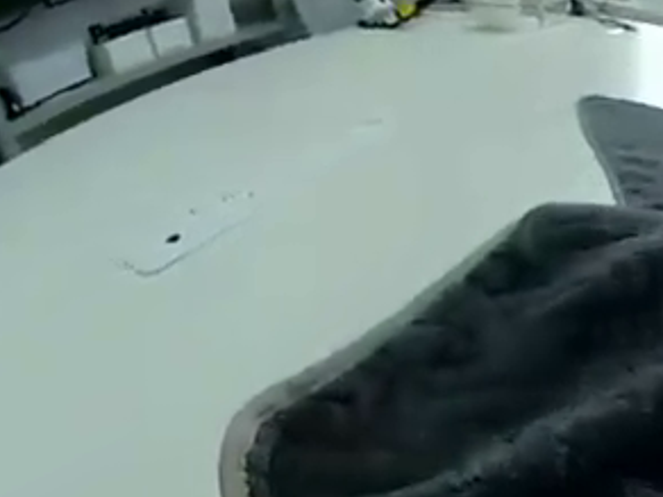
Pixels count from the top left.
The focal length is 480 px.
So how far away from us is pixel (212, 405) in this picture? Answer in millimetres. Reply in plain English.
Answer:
Pixel (212, 405) appears at a camera distance of 171 millimetres.
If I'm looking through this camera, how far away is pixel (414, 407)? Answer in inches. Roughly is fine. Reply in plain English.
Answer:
The camera sees pixel (414, 407) at a depth of 5 inches.
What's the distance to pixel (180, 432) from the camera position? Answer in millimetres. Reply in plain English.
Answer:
In camera coordinates, pixel (180, 432) has a depth of 161 millimetres.
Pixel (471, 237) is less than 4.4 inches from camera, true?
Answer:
no
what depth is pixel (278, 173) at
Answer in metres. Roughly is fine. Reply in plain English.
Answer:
From the viewpoint of this photo, pixel (278, 173) is 0.36 metres away.
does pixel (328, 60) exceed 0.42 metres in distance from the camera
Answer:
yes
